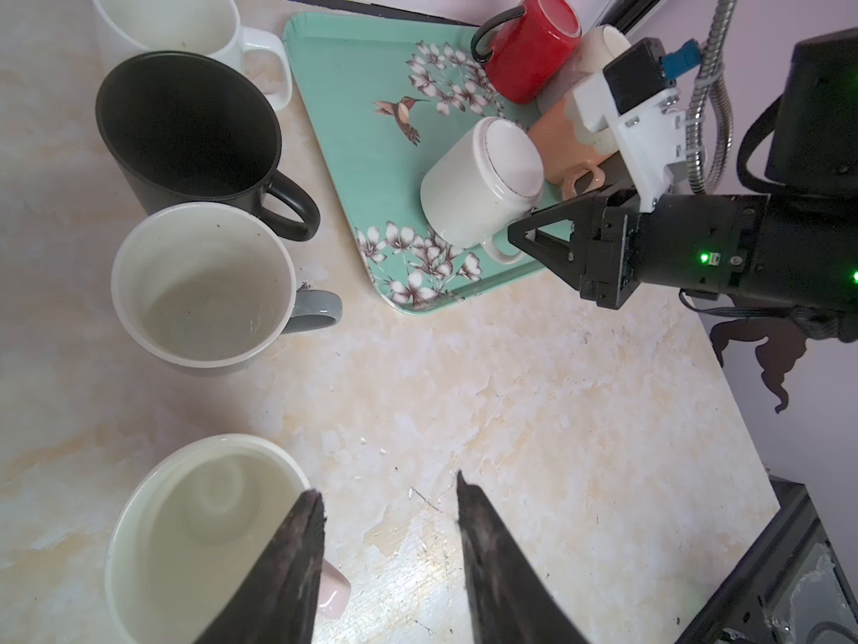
Scanning the image from left to right, would you reach the white mug near (168, 28) after or before the gripper?
before
To swap the places of the pink handle and the white mug near (168, 28), which way in the image must the white mug near (168, 28) move, left or right?
right
If the black mug near (190, 122) were moved to the opposite side of the gripper, would it then be to the left of the gripper from the camera's view?
no
If the pink handle were spun around to face directly toward the black mug near (190, 122), which side of the picture would it be facing, left or right?
left
